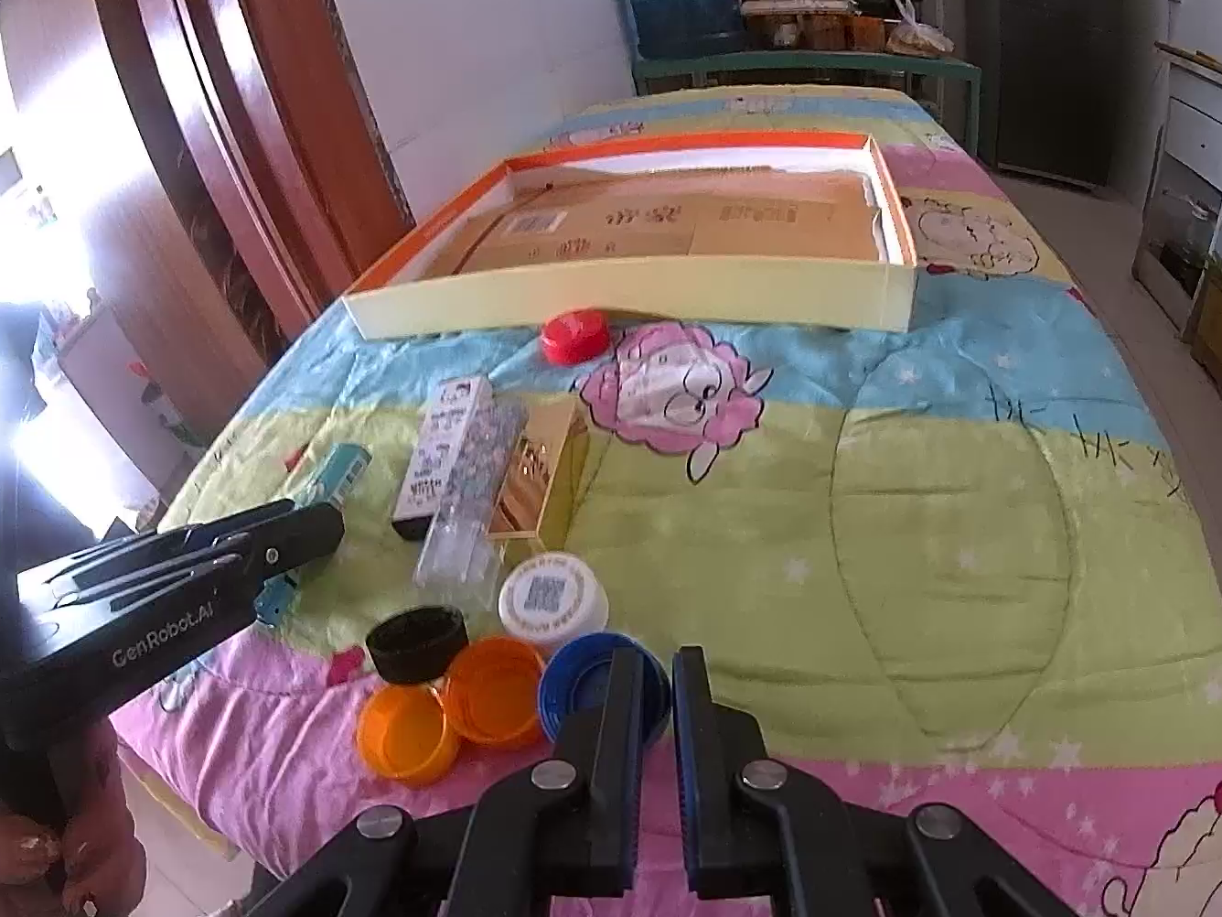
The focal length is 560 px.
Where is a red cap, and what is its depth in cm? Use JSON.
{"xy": [577, 335], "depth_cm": 23.2}
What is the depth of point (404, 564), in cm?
18.4
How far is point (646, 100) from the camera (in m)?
0.657
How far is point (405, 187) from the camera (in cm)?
41.5
